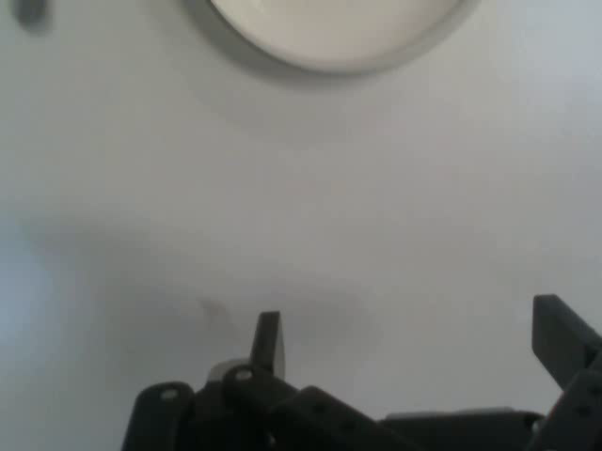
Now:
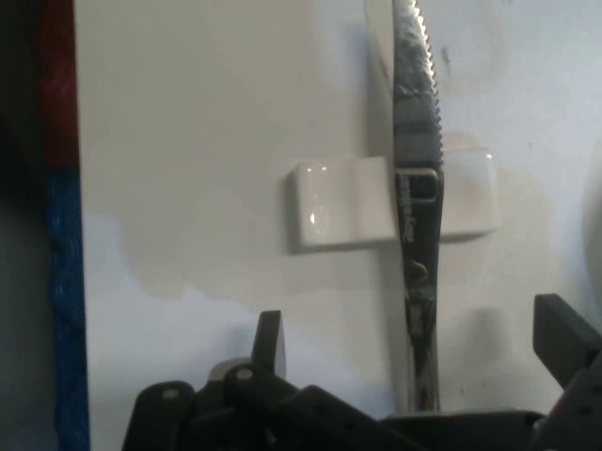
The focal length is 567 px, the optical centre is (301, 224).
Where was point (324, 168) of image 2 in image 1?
out of view
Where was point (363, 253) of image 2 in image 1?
out of view
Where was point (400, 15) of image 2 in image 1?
out of view
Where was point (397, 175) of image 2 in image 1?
out of view
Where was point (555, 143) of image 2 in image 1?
out of view
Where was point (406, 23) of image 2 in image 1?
out of view
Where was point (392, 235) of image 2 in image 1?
out of view
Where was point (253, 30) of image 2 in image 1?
out of view
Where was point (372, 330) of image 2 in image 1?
out of view
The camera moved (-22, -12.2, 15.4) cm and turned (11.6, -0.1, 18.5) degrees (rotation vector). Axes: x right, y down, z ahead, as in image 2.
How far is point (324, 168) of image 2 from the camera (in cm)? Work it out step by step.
Same point in image 1: out of view, so can't triangulate
Estimated depth ~ 21.4 cm
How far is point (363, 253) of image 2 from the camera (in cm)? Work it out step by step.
Same point in image 1: out of view, so can't triangulate
Estimated depth ~ 22.3 cm
